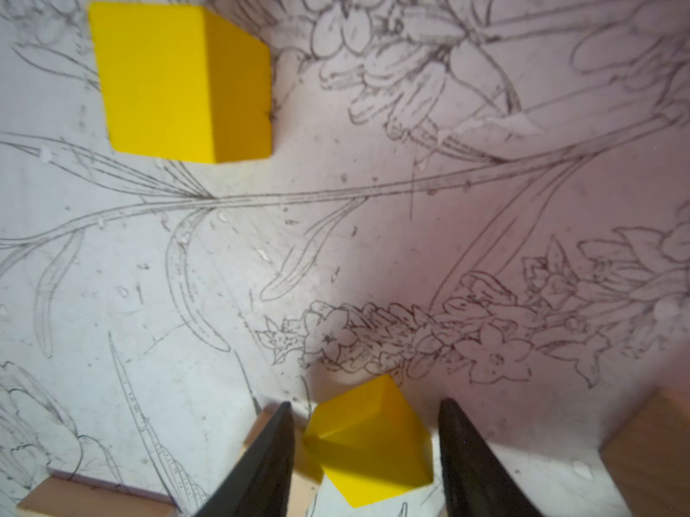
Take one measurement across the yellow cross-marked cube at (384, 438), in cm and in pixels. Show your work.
Actual size ≈ 3.5 cm
Opposite edges: (322, 468), (421, 422)
Size in the image = √((421 - 322)² + (468 - 422)²) = 109 px
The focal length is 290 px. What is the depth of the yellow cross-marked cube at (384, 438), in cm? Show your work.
Distance from the camera = focal length · actual size / size in the image = 290 · 3.5 / 109 = 9.3 cm
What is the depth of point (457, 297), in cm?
8.4
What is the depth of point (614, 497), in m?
0.096
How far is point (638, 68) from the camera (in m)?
0.062
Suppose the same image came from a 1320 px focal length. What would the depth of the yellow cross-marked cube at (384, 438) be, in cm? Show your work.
Distance from the camera = focal length · actual size / size in the image = 1320 · 3.5 / 109 = 42.4 cm
